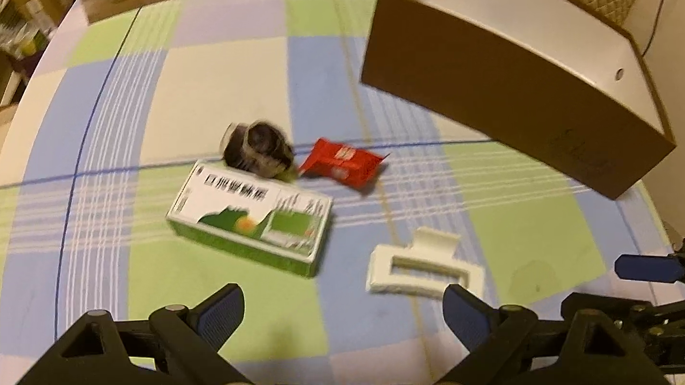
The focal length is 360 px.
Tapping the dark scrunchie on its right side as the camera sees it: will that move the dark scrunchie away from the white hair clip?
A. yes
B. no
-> A
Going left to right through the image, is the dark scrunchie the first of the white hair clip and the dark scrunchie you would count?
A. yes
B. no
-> A
